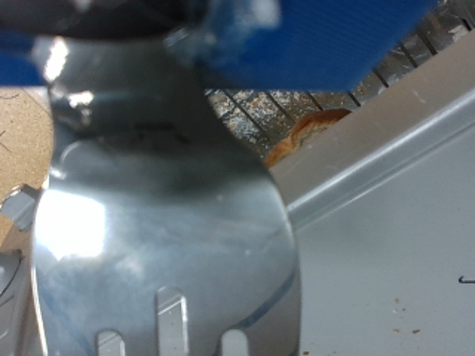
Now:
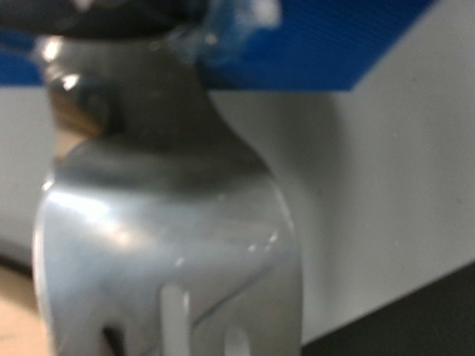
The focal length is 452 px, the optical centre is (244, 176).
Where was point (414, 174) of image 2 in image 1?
out of view
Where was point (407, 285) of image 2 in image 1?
out of view
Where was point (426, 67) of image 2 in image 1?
out of view
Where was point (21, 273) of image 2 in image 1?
out of view
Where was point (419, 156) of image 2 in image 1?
out of view
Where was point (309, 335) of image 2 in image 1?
out of view
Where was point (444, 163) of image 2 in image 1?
out of view
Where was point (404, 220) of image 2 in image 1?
out of view
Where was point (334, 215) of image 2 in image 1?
out of view
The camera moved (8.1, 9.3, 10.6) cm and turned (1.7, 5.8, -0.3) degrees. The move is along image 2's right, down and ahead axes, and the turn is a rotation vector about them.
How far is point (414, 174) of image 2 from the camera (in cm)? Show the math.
In image 1: out of view, so can't triangulate
Depth by eye ≈ 11.2 cm
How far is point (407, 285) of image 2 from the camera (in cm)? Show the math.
In image 1: out of view, so can't triangulate
Depth by eye ≈ 13.3 cm
